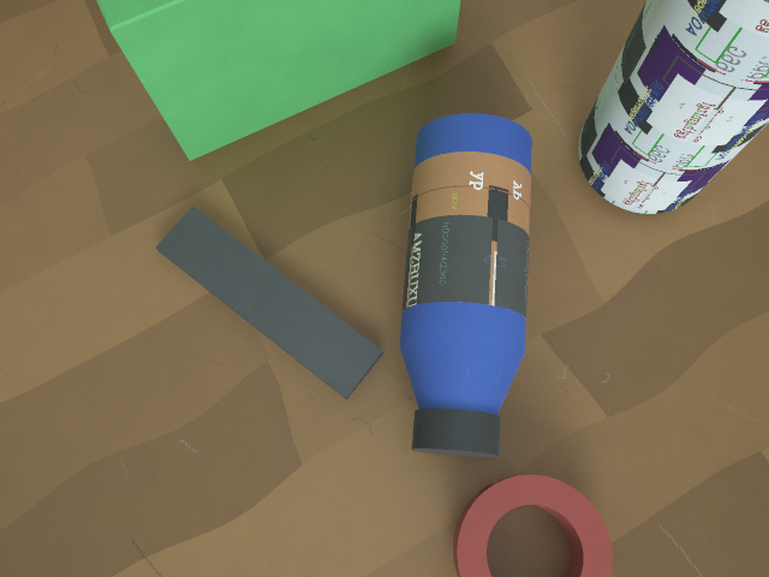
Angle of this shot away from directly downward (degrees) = 16 deg
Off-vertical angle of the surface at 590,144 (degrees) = 0 deg
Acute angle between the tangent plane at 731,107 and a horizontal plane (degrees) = 90 deg
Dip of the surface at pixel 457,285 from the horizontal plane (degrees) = 11 deg
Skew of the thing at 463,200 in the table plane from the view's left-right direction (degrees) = 85 deg
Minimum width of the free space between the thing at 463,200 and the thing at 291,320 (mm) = 11 millimeters
